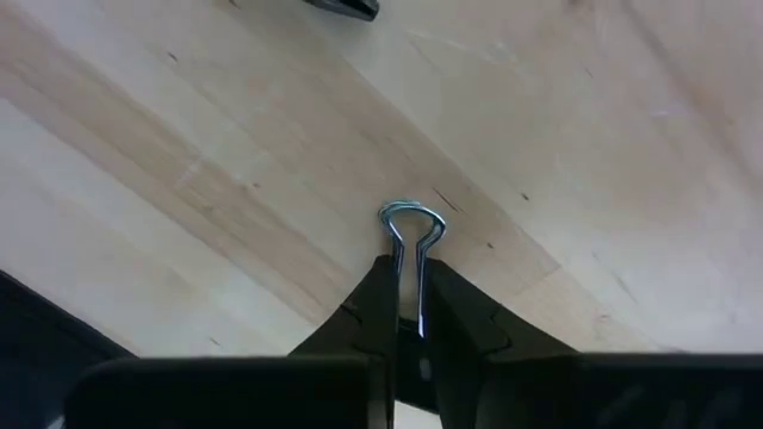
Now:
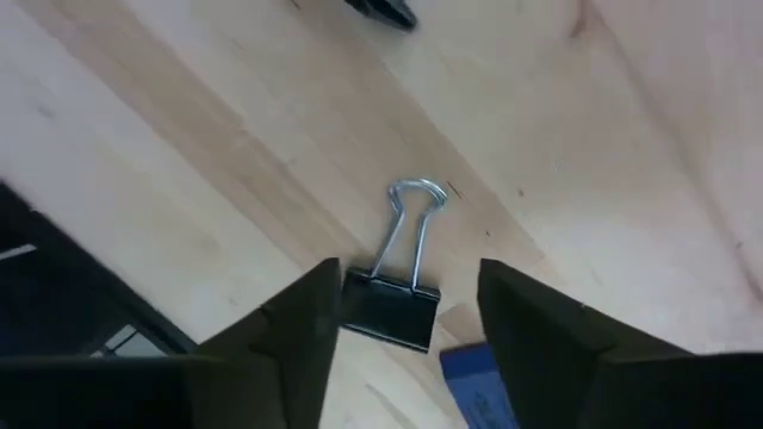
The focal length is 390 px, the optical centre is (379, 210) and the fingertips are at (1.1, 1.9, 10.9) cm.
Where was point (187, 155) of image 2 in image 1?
[135, 188]
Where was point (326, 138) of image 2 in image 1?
[291, 156]
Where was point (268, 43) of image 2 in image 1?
[205, 49]
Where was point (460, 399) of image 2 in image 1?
out of view
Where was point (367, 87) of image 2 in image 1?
[331, 91]
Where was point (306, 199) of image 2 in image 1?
[279, 225]
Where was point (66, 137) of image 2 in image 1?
out of view
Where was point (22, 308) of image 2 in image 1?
out of view
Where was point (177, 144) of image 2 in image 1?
[120, 177]
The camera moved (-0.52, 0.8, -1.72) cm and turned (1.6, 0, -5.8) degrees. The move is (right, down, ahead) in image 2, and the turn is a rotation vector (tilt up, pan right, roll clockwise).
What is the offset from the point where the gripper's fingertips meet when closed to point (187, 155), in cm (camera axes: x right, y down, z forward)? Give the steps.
Same point in image 1: (135, 188)
Lens distortion: small
With the camera's turn undone = (135, 188) rotated by (-1.6, 0, 5.8) degrees = (138, 174)
Shift in x = 138 - 187 = -49 px
Pixels from centre = 138 - 379 = -241 px
Depth = (focal length × move right - pixels from centre × move ahead) / shift = (390 × (-0.52) - (-241) × (-1.72)) / (-49) = (-202.8 - 414.52) / (-49) = -617.32 / (-49) = 12.6 cm
Right of the camera = (x - centre x) × depth / focal length = (187 - 379) × 12.6 / 390 = -6.2 cm
Down from the camera = (y - centre y) × depth / focal length = (155 - 210) × 12.6 / 390 = -1.8 cm
Offset = (right, down, depth) - fingertips = (-6.2, -1.8, 12.6) - (1.1, 1.9, 10.9) = (-7.3, -3.7, 1.7) cm
Would closing now pinch that exact spot? no
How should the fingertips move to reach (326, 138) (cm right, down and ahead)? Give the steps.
Same point in image 1: (291, 156)
Lens distortion: small
With the camera's turn undone = (291, 156) rotated by (-1.6, 0, 5.8) degrees = (297, 158)
Shift in x = 297 - 326 = -29 px
Pixels from centre = 297 - 379 = -82 px
Depth = (focal length × move right - pixels from centre × move ahead) / shift = (390 × (-0.52) - (-82) × (-1.72)) / (-29) = (-202.8 - 141.04) / (-29) = -343.84 / (-29) = 11.9 cm
Right of the camera = (x - centre x) × depth / focal length = (326 - 379) × 11.9 / 390 = -1.6 cm
Down from the camera = (y - centre y) × depth / focal length = (138 - 210) × 11.9 / 390 = -2.2 cm
Offset = (right, down, depth) - fingertips = (-1.6, -2.2, 11.9) - (1.1, 1.9, 10.9) = (-2.7, -4.1, 1.0) cm
Would closing now pinch that exact spot? no
